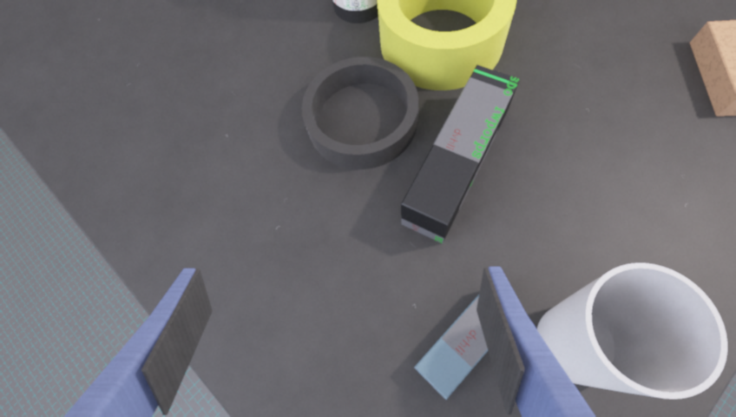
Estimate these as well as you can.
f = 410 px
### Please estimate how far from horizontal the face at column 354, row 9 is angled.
89 degrees

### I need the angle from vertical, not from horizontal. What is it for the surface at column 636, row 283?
2 degrees

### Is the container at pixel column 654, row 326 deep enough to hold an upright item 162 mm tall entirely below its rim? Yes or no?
No

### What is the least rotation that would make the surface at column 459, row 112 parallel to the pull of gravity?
90 degrees

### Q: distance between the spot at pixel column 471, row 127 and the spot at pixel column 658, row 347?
169 mm

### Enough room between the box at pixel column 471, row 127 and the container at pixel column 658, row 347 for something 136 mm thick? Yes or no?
No

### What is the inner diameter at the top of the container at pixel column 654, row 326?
53 mm

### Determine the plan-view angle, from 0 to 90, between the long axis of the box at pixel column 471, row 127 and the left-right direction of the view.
62 degrees

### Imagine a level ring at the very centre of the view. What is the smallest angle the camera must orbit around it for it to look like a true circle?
23 degrees

